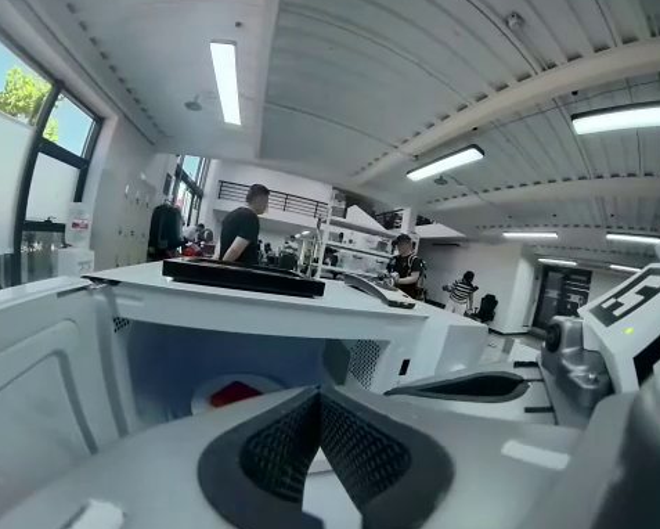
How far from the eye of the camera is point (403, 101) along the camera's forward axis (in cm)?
178.6

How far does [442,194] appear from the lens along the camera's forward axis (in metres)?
3.474

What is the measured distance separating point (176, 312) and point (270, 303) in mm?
77

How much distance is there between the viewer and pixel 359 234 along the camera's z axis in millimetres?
3692

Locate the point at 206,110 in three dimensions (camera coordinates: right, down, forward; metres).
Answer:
(-1.549, -2.042, 2.167)

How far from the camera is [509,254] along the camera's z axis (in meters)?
4.496

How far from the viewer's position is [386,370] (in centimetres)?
21.5

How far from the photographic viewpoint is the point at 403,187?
3.543 m

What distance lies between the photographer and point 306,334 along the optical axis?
17.8 cm

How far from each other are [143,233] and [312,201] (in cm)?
351.2

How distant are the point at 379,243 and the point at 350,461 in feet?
12.479

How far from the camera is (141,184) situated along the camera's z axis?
2.349 metres

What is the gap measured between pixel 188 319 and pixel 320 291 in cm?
11.8

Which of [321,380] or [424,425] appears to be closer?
[424,425]

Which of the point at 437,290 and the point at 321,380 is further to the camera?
the point at 437,290

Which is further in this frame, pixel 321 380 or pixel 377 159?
pixel 377 159

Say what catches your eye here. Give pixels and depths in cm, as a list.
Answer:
- white plate (201, 402): 23.3 cm
- food (240, 392): 27.2 cm

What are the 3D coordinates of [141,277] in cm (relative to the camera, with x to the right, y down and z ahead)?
(-16.4, 0.8, 14.4)
